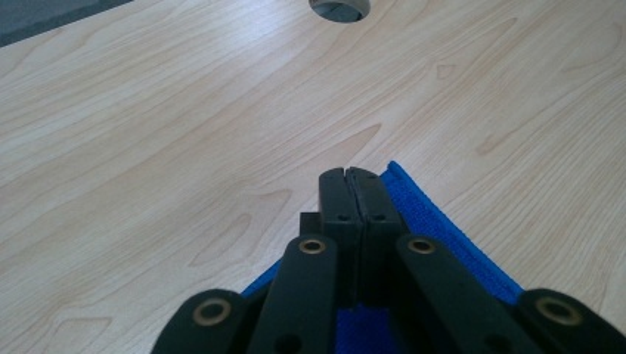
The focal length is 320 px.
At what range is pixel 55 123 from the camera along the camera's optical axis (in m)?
0.18

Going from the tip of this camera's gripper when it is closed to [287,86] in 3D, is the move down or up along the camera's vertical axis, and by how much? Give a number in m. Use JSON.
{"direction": "up", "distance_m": 0.066}

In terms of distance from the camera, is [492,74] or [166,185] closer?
[166,185]

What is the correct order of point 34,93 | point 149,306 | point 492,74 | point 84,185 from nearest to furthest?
point 149,306 < point 84,185 < point 34,93 < point 492,74

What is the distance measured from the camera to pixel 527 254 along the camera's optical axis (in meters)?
0.17

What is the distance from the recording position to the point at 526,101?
223 millimetres

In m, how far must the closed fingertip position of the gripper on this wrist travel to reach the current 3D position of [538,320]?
0.07

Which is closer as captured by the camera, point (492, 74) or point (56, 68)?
point (56, 68)

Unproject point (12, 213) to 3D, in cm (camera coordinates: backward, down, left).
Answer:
(-15.3, 1.7, 14.5)

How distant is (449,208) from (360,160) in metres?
0.06

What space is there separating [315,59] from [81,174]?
15.5 cm

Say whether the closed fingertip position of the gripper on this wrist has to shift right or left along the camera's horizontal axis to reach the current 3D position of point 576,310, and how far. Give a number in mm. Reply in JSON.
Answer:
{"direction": "right", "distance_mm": 37}

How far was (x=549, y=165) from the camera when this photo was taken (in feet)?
0.65

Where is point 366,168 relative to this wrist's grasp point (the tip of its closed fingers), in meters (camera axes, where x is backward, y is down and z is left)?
(-0.070, -0.012, -0.021)

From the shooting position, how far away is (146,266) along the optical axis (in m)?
0.15

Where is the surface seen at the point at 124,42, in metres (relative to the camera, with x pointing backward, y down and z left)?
(-0.211, -0.090, 0.125)

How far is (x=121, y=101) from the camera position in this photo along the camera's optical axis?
18.9 centimetres

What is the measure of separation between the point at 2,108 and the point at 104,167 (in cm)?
7.3

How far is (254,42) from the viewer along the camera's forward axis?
22.2cm

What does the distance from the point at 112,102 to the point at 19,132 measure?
0.158 ft

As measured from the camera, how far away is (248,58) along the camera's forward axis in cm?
21.5

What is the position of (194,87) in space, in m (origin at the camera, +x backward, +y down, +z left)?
(-0.199, -0.056, 0.074)

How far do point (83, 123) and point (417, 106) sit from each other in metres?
0.20

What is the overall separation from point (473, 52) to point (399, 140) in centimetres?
10.9

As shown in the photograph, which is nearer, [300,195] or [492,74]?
[300,195]

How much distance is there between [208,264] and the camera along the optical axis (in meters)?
0.15

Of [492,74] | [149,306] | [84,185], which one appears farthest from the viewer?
[492,74]
